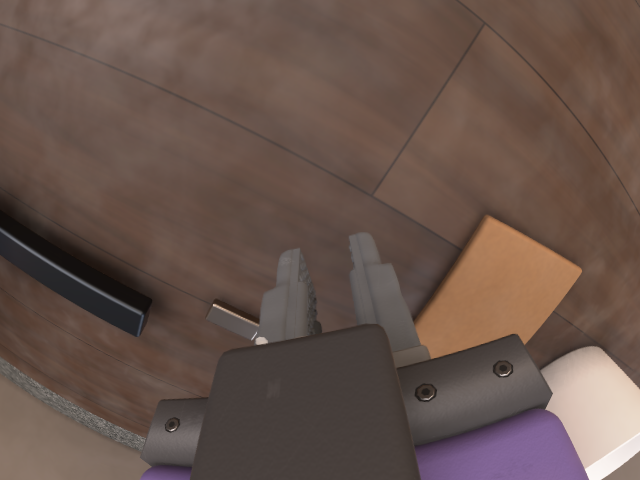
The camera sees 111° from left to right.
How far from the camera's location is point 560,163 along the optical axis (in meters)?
0.17

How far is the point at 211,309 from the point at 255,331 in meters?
0.03

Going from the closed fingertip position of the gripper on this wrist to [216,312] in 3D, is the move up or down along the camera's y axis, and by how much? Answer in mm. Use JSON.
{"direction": "down", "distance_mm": 37}

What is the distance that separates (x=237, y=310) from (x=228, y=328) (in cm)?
1.6

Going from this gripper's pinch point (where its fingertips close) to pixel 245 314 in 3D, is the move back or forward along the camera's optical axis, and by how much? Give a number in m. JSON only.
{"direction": "forward", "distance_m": 0.061}

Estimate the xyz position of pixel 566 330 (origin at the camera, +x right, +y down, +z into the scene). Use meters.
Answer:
(0.240, 0.088, 0.250)

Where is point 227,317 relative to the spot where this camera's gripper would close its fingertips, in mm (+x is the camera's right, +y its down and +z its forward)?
(-68, 40, 56)

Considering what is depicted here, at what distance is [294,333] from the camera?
10.3cm

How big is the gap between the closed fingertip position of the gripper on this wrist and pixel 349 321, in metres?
0.09

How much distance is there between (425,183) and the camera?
18.0 centimetres

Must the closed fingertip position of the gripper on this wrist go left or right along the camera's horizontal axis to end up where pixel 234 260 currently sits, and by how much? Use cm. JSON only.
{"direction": "left", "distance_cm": 5.9}

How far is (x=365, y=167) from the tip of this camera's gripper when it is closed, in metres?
0.06

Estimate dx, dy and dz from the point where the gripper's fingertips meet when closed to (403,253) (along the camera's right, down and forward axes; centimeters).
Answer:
(4.7, -0.4, 4.4)

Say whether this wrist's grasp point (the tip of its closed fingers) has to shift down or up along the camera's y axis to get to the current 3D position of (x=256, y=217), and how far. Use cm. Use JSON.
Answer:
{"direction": "up", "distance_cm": 2.5}

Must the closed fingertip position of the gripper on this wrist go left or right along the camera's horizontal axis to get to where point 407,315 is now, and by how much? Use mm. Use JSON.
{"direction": "right", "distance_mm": 21}

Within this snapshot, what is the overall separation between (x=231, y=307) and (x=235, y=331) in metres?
0.02

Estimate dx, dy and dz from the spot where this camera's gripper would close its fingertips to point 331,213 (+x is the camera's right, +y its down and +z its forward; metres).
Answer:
(0.001, -0.027, 0.030)

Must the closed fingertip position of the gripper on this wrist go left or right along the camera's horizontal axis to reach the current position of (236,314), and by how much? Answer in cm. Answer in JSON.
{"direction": "left", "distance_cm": 6.2}

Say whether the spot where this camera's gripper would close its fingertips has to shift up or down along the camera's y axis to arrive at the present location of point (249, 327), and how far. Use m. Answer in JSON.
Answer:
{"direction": "down", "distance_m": 0.048}

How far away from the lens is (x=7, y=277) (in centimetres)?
20.8
